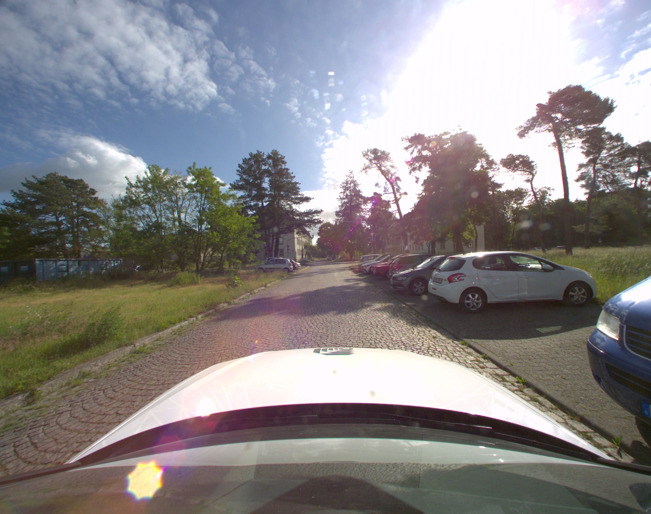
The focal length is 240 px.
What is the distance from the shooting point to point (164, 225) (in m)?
22.0

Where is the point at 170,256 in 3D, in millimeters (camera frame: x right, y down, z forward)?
(-14634, 86, 22409)

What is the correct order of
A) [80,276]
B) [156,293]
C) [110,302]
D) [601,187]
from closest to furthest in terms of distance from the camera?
[110,302] → [156,293] → [80,276] → [601,187]

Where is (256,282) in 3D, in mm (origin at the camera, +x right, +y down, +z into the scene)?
(-4286, 1520, 14130)

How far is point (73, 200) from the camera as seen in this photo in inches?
1844

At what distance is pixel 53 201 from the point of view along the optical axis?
45112 millimetres

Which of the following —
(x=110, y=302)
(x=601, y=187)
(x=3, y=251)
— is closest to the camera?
(x=110, y=302)

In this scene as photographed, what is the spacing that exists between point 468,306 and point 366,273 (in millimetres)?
13853

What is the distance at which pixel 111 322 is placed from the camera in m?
4.44

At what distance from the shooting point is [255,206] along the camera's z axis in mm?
42623

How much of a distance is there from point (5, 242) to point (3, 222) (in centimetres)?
1071

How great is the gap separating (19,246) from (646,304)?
6388 cm

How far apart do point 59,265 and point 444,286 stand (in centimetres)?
2378

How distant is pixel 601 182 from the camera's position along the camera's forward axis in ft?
142

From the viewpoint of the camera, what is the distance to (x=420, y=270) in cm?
897

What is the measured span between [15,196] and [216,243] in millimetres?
46939

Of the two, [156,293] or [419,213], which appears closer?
[156,293]

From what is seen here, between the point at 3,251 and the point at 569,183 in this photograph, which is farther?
the point at 3,251

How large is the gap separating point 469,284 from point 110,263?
26448 mm

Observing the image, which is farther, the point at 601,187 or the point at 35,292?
the point at 601,187

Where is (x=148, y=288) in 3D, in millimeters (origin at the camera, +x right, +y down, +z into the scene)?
(-10391, 1838, 13915)

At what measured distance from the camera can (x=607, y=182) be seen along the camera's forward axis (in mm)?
44800

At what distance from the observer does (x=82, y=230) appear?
46137 mm
